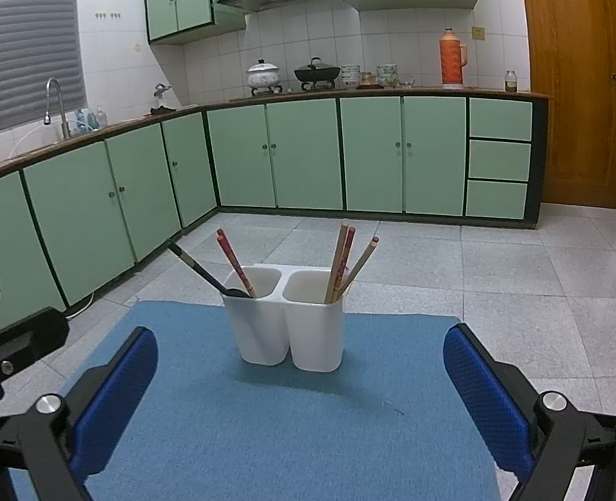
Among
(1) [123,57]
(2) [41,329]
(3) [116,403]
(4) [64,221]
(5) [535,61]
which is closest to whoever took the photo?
(3) [116,403]

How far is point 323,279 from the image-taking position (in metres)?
0.456

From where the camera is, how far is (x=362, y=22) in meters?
2.090

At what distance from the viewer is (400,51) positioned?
6.921ft

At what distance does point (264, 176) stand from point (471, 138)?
1320 mm

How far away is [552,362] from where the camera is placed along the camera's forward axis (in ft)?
3.201

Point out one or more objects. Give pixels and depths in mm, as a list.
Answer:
- holder (283, 319): 429 mm
- ladle (198, 269): 402 mm
- wooden chopsticks (341, 258): 351 mm

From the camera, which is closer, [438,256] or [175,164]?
[438,256]

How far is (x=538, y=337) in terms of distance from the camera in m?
1.095

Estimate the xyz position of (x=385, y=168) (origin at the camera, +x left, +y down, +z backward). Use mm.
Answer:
(-452, -474, -2003)

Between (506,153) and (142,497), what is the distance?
206.3cm

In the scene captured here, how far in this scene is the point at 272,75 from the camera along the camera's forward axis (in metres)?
2.195

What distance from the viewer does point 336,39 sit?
7.242 feet

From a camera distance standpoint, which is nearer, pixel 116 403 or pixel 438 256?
pixel 116 403

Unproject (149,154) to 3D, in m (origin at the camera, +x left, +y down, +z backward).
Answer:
(0.897, -0.532, -1.815)

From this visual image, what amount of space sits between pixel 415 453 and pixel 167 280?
161.0 cm

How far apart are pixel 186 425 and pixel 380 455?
23.3 cm

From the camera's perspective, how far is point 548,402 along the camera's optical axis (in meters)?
0.067
